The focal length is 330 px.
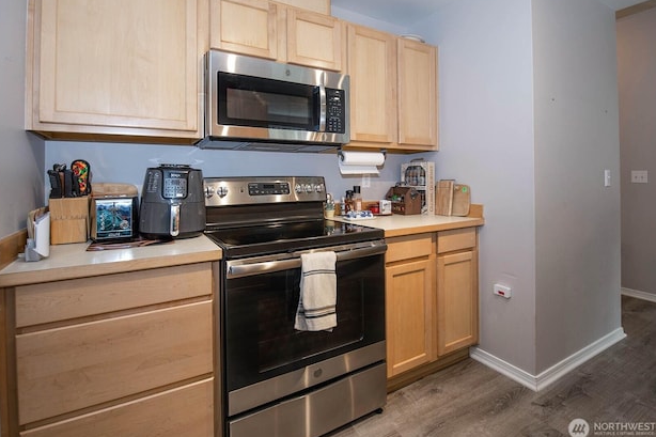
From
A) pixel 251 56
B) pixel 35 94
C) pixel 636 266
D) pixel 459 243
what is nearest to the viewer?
pixel 35 94

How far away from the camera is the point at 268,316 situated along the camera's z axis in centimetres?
132

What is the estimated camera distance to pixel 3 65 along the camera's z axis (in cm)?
102

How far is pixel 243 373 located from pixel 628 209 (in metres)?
3.83

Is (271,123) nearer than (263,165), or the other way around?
(271,123)

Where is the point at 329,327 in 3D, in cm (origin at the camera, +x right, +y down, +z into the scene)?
(1, 45, 135)

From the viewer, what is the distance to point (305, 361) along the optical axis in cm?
141

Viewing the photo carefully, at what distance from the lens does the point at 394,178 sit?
2.58 metres

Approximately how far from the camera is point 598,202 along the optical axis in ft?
7.26

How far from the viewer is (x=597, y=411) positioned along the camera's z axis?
164 centimetres

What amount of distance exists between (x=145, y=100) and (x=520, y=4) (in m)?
2.04

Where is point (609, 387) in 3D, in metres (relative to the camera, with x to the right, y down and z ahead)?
(1.57, 0.94, 1.83)

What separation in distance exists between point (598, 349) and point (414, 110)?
2.03 meters

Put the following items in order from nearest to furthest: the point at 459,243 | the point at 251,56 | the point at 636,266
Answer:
1. the point at 251,56
2. the point at 459,243
3. the point at 636,266

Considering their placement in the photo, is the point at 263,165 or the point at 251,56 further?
the point at 263,165

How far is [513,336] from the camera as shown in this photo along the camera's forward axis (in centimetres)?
194

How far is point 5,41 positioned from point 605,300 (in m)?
3.39

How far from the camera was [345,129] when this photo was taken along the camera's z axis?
73.0 inches

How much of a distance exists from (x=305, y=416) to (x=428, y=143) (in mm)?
1831

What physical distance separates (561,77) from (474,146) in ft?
1.99

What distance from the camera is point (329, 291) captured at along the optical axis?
1.36m

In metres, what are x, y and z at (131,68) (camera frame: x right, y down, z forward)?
(-0.84, -0.64, 1.39)

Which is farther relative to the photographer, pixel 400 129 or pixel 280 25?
pixel 400 129
